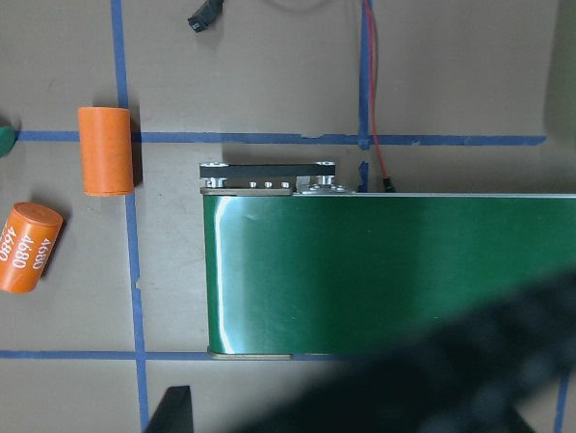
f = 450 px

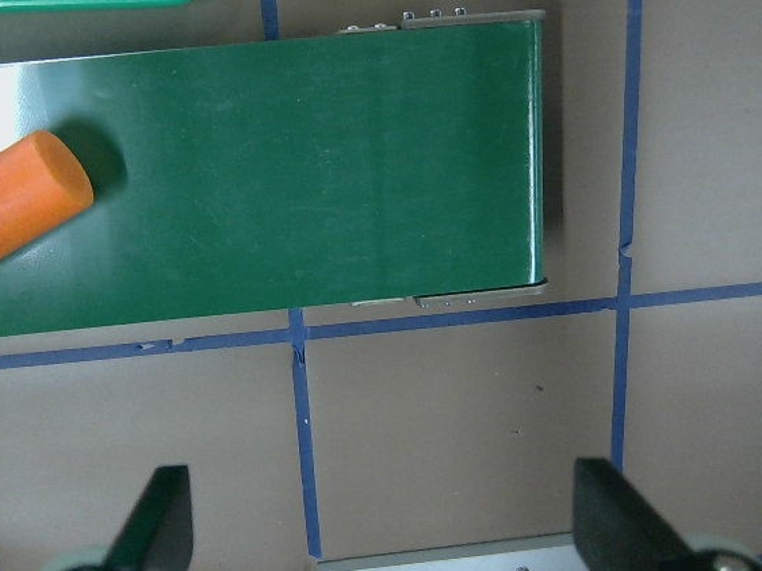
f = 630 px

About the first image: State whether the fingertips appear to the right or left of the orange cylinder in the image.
right
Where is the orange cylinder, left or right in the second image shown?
left
